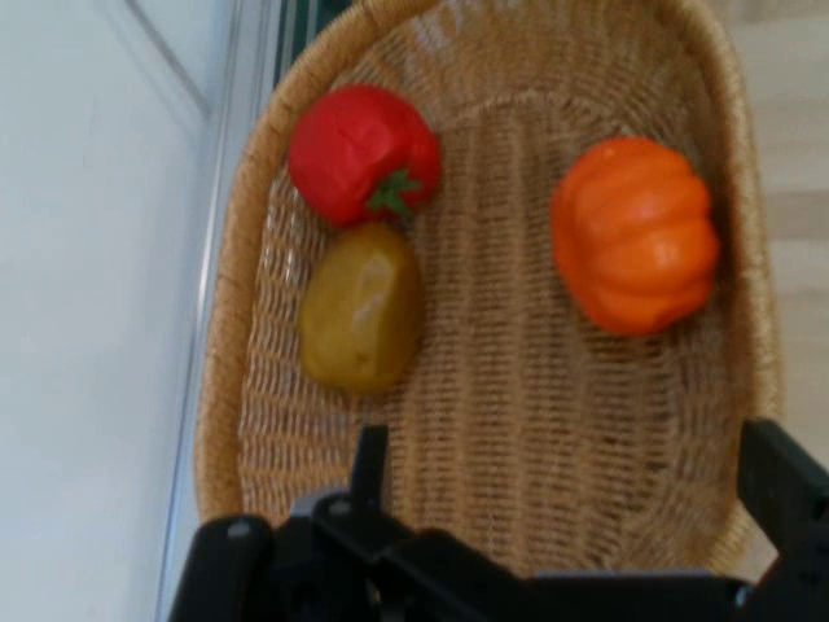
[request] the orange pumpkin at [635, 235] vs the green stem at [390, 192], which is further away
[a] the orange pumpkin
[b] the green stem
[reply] b
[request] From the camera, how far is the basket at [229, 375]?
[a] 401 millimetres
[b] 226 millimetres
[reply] a
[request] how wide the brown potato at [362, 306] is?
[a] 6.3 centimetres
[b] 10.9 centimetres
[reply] a
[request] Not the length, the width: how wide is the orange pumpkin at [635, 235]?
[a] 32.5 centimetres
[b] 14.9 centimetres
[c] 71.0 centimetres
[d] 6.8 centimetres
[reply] d
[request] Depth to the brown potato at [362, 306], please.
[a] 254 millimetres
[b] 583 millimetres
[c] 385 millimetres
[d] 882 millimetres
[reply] c
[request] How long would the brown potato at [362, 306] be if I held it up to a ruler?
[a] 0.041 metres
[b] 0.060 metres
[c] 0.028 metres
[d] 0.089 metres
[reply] d
